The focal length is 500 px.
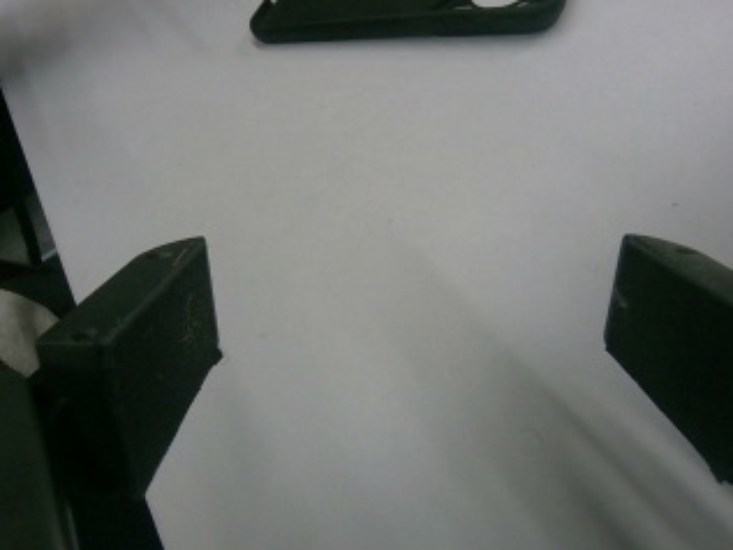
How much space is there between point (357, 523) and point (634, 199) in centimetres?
13.1

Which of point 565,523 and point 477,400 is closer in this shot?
point 565,523

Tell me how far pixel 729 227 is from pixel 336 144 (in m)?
0.147

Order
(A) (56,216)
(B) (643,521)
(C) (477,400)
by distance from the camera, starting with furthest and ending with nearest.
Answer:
(A) (56,216) > (C) (477,400) > (B) (643,521)

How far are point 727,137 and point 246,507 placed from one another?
193mm

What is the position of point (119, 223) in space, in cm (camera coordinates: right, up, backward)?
(-11.4, 2.4, -23.4)

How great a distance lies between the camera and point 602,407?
0.433ft

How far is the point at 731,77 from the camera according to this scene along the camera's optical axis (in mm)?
176

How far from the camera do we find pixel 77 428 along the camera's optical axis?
0.072m

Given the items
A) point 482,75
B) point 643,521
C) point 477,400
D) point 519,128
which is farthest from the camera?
point 482,75

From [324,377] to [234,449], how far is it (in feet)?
0.117

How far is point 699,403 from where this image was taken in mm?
71

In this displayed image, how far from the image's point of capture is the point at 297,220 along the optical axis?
201 millimetres

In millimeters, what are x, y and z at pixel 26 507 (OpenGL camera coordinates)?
(-35, -24, -52)

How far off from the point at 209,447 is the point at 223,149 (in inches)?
5.54

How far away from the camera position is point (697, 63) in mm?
184

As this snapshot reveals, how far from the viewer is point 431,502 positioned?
0.436 ft

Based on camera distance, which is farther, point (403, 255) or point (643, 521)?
point (403, 255)

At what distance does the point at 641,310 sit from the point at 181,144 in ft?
0.754

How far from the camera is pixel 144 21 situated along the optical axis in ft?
1.111

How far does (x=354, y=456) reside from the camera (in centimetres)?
14.6

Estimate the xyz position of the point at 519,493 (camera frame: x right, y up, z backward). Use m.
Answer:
(0.039, -0.056, -0.128)

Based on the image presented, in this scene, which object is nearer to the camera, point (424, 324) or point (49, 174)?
point (424, 324)
